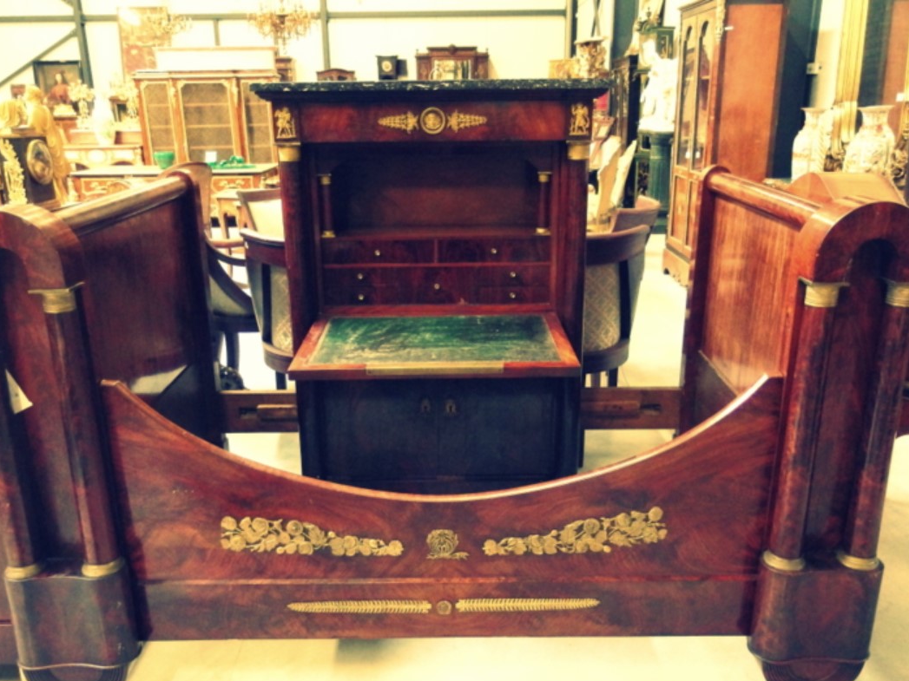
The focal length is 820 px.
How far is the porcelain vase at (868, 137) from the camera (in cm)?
323.2
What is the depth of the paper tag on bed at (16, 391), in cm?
133.6
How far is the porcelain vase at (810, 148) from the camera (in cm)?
400.4
